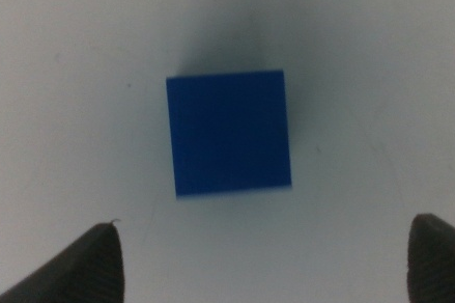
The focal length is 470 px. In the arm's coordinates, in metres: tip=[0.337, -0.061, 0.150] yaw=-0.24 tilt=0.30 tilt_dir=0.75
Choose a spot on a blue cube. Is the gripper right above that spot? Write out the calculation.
Blue cube: pixel (227, 107)
Where the gripper would land: (229, 188)
Error right in the picture ≈ 0.000 m
Error up in the picture ≈ 0.034 m
Picture right, in the arm's axes = (cos(yaw), sin(yaw)) = (cos(-0.24), sin(-0.24)) = (0.971, -0.238)
Picture up, in the arm's axes = (-sin(yaw), cos(yaw)) = (0.238, 0.971)
Move = error right * picture right + error up * picture up = 0.000 * (0.971, -0.238) + 0.034 * (0.238, 0.971) = (0.008, 0.033) m
Target = tip + move = (0.337, -0.061) + (0.008, 0.033) = (0.345, -0.028) m
Distance to move = sqrt(0.008^2 + 0.033^2) = 0.034 m
Lined up (within 0.02 m)? 0.034 >= 0.02, so no
